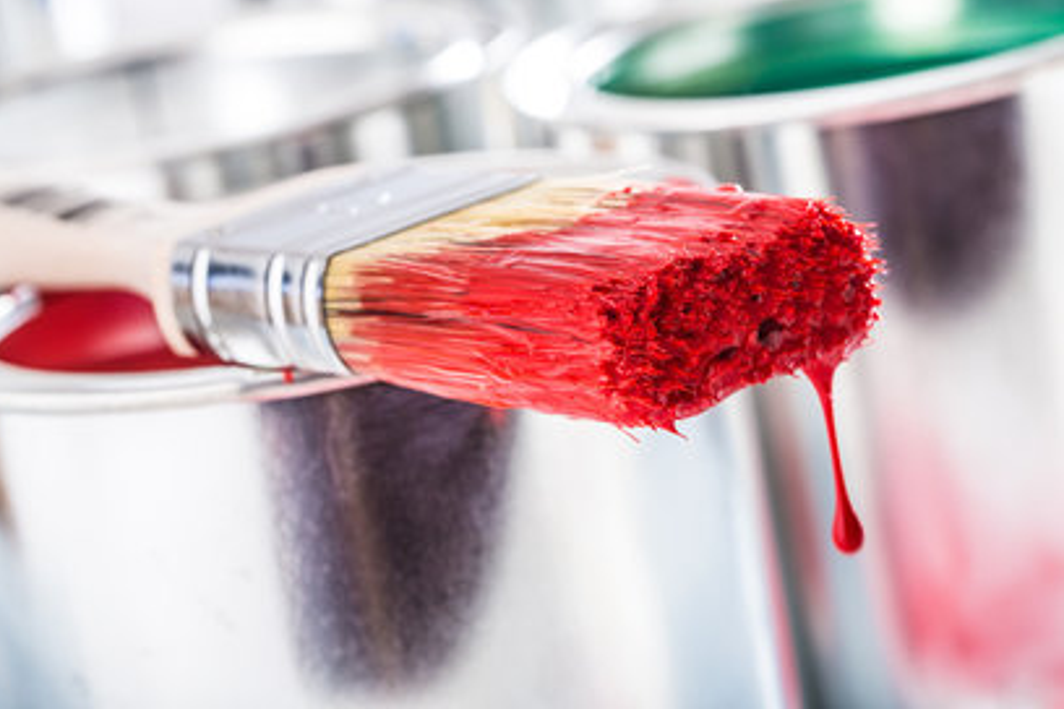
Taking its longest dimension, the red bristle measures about 2.4in.
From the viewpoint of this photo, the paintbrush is 15.4in away.
